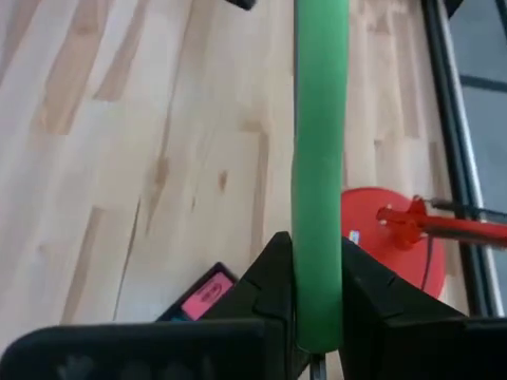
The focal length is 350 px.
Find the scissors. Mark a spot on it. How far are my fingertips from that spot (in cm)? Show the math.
Where the fingertips would meet: at (317, 246), depth ≈ 10.9 cm
Scissors: at (319, 253), depth ≈ 7.7 cm
Ahead = object depth − fingertip depth = 7.7 − 10.9 = -3.2 cm
Right of the fingertips ≈ -0.3 cm
Down from the fingertips ≈ -0.4 cm
Straight-line distance = √(ahead² + right² + down²) = √((-3.2)² + (-0.3)² + (-0.4)²) = 3.2 cm
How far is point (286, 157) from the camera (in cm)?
40.8
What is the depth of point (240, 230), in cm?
36.5
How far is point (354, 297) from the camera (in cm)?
7.4
